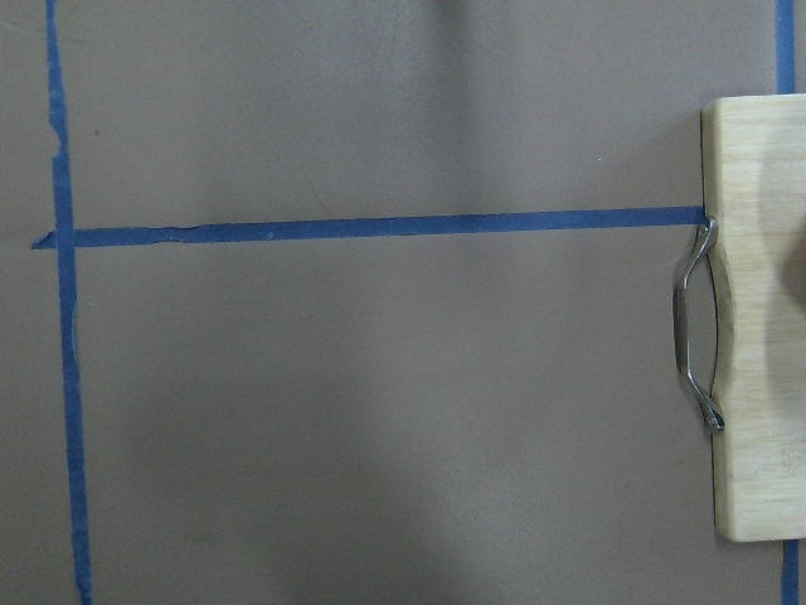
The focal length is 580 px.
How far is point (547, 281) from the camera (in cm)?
32.5
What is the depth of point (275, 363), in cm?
32.6
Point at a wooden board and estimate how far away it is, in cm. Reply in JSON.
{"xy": [753, 135], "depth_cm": 30.7}
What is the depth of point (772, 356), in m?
0.311
